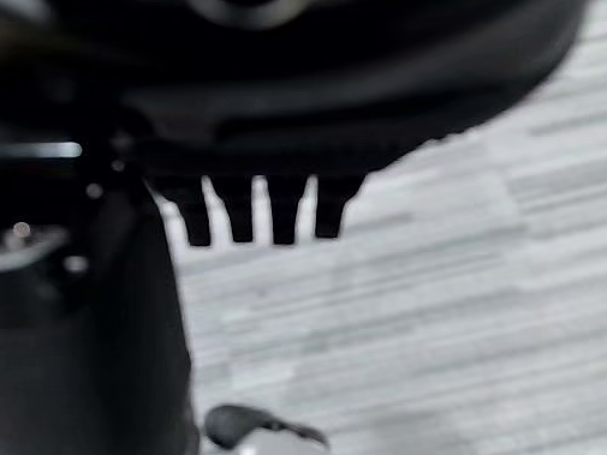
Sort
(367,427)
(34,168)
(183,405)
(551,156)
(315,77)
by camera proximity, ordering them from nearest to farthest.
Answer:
(315,77) → (34,168) → (183,405) → (367,427) → (551,156)

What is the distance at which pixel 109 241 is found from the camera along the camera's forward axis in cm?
8.4

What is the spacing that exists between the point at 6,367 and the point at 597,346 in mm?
734

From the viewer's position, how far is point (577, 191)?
68.2cm

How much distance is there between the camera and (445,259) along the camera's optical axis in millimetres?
650

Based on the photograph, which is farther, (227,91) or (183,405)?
(183,405)

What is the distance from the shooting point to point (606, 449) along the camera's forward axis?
0.524 metres

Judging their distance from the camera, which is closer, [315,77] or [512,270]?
[315,77]

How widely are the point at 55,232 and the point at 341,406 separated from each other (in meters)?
0.580

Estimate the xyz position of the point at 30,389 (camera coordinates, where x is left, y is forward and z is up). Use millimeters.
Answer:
(80, 100, -48)

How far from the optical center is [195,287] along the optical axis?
66.9 centimetres

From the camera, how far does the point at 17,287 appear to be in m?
0.079

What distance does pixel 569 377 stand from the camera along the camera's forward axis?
0.564 m

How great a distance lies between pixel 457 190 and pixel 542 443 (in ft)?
1.381

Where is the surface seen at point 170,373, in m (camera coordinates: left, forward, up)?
(0.055, 0.143, -0.060)

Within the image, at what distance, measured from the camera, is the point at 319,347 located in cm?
60.7

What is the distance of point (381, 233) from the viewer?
679mm

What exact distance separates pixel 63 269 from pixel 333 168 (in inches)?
2.58

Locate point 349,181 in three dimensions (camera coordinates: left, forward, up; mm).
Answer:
(-14, 118, 15)

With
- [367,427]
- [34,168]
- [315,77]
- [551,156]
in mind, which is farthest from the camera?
[551,156]

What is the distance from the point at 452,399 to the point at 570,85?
655 mm

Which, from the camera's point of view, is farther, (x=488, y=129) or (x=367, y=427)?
(x=488, y=129)

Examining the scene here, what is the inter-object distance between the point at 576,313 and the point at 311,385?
1.427ft
